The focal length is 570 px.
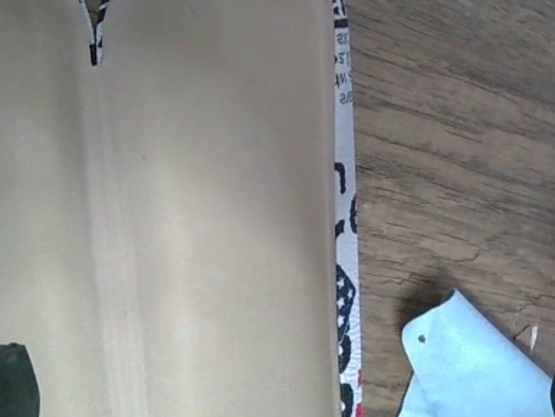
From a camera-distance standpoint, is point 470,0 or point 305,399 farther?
point 470,0

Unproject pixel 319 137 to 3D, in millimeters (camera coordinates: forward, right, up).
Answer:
(117, 9, 15)

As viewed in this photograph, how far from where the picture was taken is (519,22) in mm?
176

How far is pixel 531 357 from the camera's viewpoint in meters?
0.203

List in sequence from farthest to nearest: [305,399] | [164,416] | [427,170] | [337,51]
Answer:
[427,170] → [164,416] → [305,399] → [337,51]

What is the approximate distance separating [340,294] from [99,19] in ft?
0.273

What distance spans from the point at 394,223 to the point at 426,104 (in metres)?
0.038

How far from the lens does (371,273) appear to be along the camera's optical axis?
6.96 inches

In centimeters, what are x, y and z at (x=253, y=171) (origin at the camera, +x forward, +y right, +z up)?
(13.2, -0.5, 0.9)

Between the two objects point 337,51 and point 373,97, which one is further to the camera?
point 373,97

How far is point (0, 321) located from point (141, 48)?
70 mm

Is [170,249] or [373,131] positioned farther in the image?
[373,131]

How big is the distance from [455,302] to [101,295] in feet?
0.359

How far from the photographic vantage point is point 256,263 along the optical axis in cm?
13.8

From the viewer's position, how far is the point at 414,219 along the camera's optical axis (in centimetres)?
17.8

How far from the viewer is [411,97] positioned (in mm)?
170

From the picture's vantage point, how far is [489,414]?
0.197 metres

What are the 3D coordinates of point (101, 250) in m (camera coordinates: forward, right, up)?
(0.142, -0.044, -0.010)

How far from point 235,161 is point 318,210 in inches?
0.99

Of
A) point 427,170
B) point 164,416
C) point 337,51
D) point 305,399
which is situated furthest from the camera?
point 427,170

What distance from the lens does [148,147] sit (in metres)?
0.138

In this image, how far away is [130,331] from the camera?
0.148 m

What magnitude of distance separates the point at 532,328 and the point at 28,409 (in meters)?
0.168
